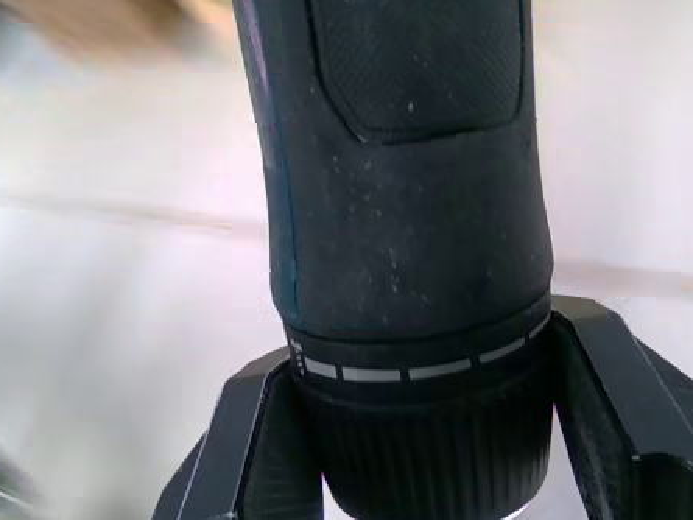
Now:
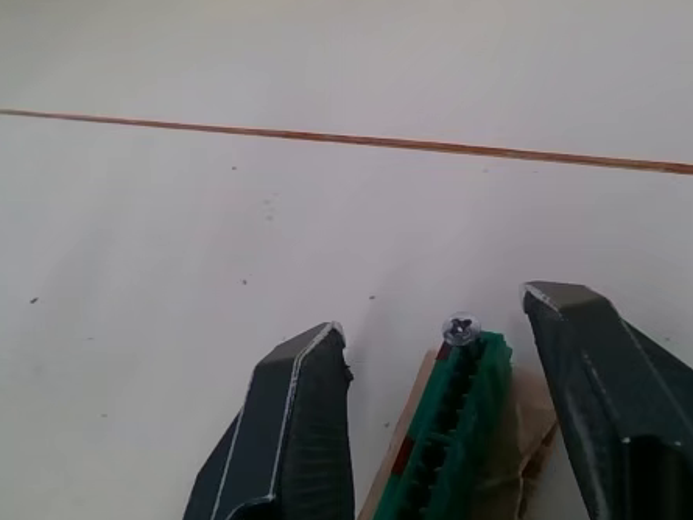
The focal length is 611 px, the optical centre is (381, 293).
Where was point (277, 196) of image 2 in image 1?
hidden
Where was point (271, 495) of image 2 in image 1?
on the gripper
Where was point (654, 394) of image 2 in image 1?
on the gripper
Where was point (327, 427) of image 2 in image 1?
on the gripper
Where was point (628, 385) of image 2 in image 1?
on the gripper
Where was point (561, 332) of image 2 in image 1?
on the gripper
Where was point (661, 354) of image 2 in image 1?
on the gripper
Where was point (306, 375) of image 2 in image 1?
on the gripper
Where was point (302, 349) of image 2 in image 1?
on the gripper
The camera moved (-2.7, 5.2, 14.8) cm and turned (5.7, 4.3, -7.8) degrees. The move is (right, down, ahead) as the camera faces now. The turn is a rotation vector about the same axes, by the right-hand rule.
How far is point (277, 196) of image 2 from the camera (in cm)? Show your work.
Match in image 1: hidden, so can't triangulate
Depth by eye ≈ 17.7 cm
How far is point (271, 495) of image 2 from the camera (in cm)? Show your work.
Match in image 1: it moves with the camera, so can't triangulate
Depth by eye ≈ 6.3 cm
